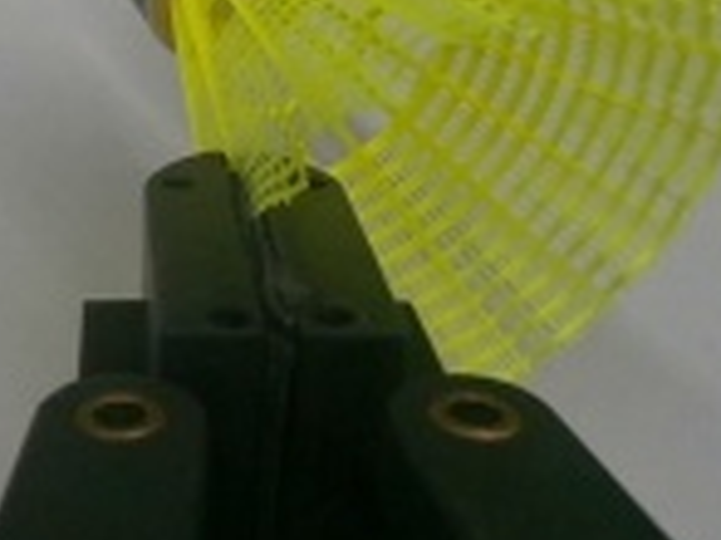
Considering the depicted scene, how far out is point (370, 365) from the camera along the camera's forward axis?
8.0cm

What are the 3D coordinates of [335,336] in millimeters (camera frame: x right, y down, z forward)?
(-2, 5, 79)

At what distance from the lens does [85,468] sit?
0.066m

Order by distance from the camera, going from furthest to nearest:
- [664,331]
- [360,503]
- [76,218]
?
[664,331]
[76,218]
[360,503]

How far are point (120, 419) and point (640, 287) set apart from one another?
131 millimetres

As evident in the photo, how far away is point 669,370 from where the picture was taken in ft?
0.598

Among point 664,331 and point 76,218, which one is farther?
point 664,331

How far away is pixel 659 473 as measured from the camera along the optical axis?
0.172 m

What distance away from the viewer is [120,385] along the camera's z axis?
0.074m

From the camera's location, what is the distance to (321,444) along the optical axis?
0.080 meters

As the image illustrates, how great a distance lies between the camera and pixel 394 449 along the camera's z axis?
2.90 inches

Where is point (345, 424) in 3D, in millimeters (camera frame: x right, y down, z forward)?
(-1, 11, 80)

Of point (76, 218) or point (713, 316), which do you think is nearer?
point (76, 218)

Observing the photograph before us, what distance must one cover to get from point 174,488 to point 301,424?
16 millimetres

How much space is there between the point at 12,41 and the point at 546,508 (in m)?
0.138

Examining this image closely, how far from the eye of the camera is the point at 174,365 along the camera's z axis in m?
0.078

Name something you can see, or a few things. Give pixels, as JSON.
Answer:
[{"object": "shuttlecock", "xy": [434, 110]}]
